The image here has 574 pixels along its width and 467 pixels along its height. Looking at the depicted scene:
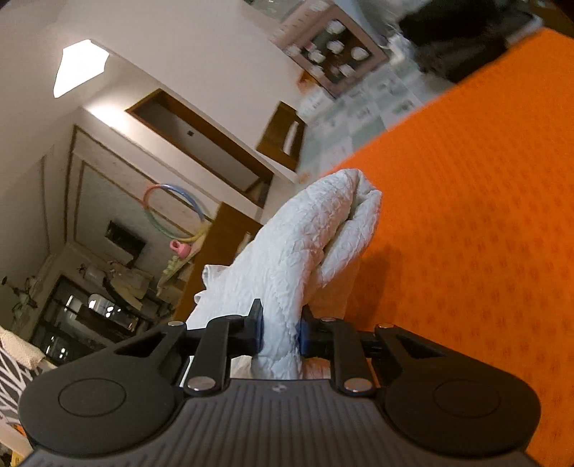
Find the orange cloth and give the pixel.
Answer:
(466, 216)

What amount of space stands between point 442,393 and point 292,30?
1.04 metres

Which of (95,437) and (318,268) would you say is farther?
(318,268)

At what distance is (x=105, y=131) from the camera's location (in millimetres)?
2355

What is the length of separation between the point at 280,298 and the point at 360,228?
7.6cm

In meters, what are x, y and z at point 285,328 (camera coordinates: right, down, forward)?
(0.001, 0.037, 0.113)

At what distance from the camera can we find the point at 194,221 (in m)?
3.29

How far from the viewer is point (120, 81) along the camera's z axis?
93.69 inches

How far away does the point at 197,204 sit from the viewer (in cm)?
310.6

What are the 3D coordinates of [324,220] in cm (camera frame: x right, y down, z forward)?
(2.3, -1.3, 15.0)

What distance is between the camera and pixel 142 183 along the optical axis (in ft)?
9.61

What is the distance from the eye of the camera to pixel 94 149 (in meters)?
2.58

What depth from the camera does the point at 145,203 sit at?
125.06 inches

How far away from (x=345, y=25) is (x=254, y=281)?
3.225 feet

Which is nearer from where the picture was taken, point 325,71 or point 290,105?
point 325,71

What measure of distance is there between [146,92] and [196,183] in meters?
1.35

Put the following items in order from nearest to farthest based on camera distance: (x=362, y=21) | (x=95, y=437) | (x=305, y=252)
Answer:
1. (x=95, y=437)
2. (x=305, y=252)
3. (x=362, y=21)

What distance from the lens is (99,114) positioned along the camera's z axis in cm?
221.5
